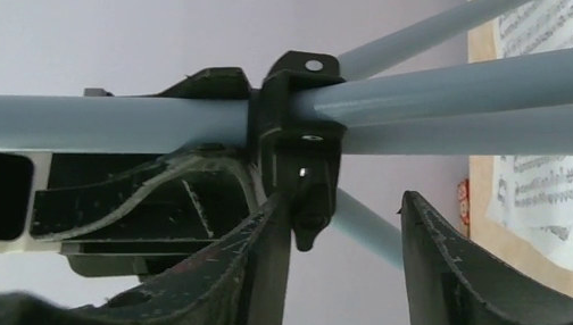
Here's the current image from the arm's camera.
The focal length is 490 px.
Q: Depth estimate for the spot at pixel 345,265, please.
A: 0.797 meters
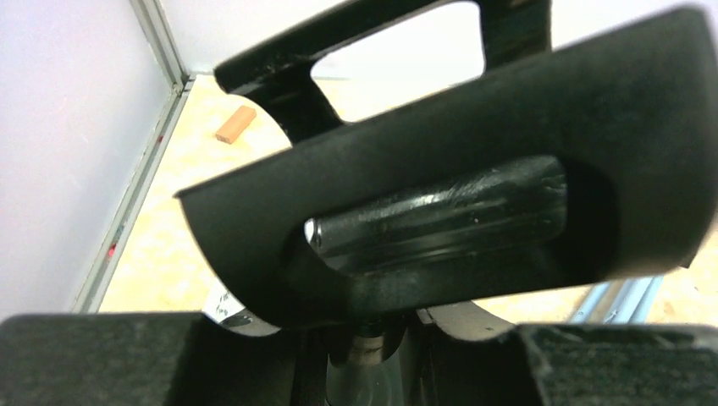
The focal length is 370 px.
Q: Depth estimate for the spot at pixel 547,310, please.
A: 0.434 meters
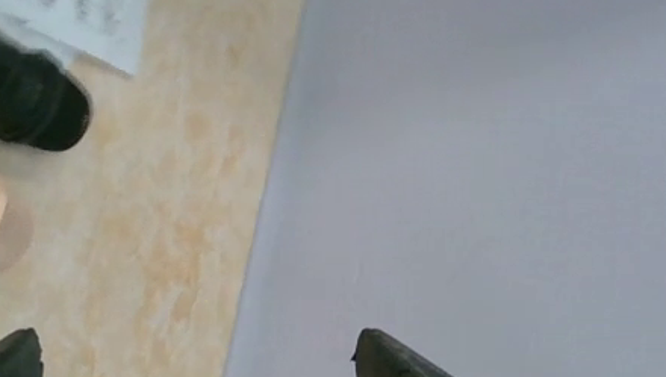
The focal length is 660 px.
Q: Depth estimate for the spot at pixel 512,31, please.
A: 0.586 meters
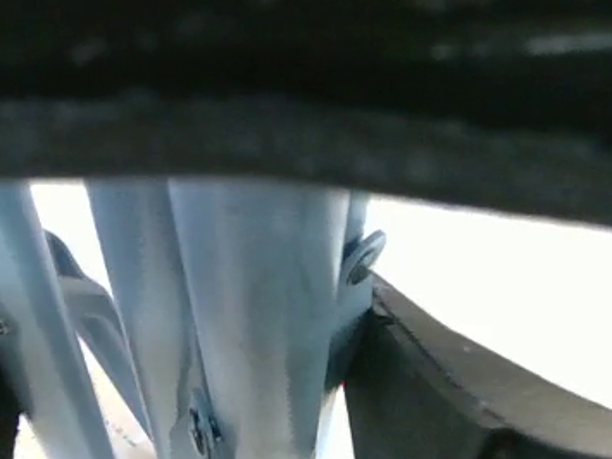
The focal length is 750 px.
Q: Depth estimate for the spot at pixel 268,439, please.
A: 0.097 meters
